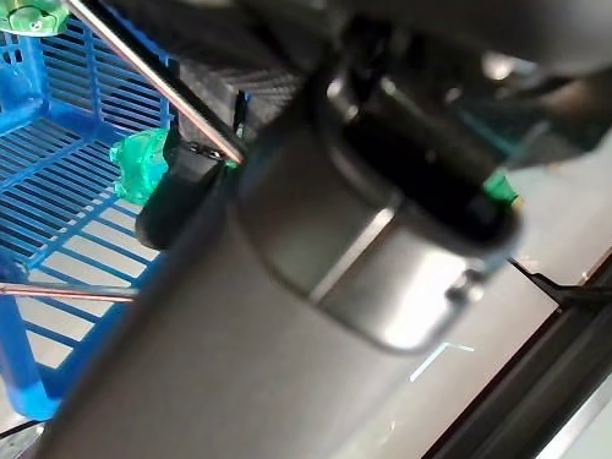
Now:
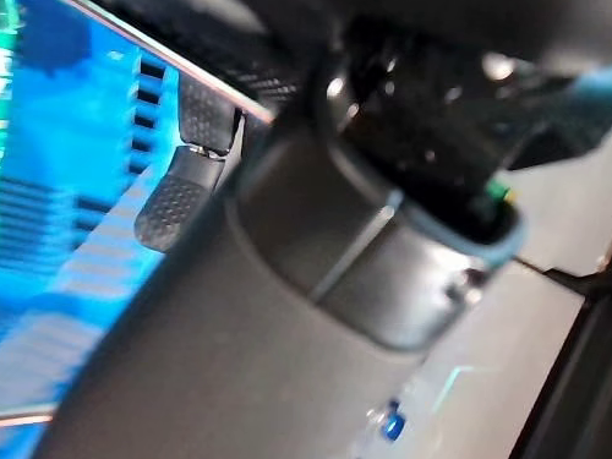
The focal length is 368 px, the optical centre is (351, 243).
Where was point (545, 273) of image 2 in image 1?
[530, 276]
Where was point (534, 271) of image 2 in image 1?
[521, 272]
